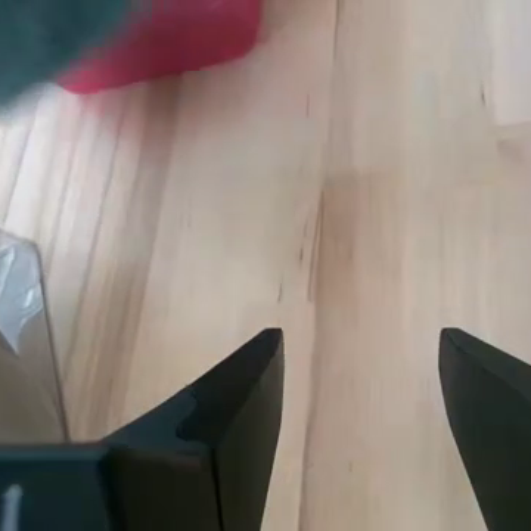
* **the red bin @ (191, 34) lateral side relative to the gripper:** left
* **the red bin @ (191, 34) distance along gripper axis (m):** 0.246
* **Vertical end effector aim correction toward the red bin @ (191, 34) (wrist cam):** up
